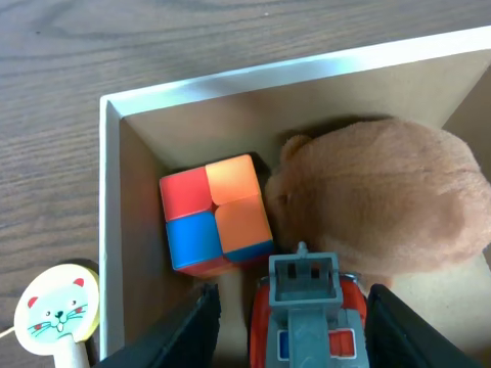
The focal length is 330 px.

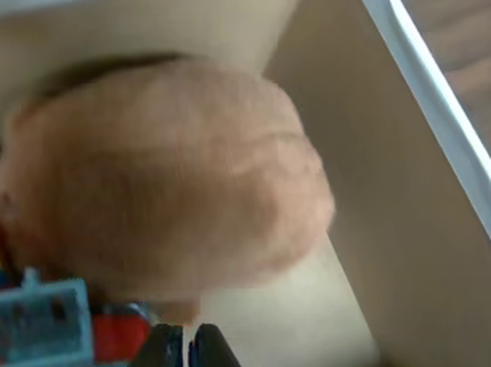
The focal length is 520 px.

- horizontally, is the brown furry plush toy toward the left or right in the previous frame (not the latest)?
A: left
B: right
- B
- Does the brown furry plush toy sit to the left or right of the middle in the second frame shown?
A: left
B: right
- A
